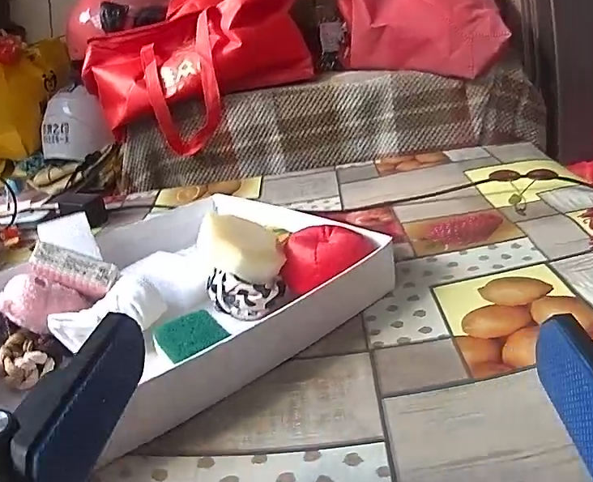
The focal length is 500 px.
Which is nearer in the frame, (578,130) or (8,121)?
(578,130)

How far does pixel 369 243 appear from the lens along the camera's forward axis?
1.238ft

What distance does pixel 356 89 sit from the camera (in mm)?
781

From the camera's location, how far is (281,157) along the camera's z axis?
32.98 inches

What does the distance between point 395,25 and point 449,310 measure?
0.547 m

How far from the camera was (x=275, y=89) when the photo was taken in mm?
812

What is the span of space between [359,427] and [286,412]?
4.4 cm

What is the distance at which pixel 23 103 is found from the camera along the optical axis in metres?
0.934

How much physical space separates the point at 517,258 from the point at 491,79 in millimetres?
434

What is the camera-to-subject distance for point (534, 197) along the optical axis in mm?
502

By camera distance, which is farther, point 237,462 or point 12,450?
point 237,462

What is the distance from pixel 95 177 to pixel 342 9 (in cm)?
58.4

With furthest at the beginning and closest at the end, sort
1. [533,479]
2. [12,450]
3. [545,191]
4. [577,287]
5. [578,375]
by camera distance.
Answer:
1. [545,191]
2. [577,287]
3. [533,479]
4. [578,375]
5. [12,450]

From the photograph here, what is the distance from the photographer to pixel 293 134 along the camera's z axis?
0.822 m

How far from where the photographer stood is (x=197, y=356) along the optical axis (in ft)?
0.873

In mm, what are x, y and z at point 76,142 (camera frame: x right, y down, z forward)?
(-456, -188, 945)

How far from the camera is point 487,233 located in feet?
1.445

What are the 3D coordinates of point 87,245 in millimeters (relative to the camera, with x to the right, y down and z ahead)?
(-192, 9, 434)

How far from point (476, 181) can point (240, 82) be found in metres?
0.450

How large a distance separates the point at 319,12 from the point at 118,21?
404 millimetres

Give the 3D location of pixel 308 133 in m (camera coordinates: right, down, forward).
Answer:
(0.019, -0.178, 0.818)

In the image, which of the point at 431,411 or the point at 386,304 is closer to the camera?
the point at 431,411

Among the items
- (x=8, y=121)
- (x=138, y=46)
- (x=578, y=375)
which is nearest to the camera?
(x=578, y=375)
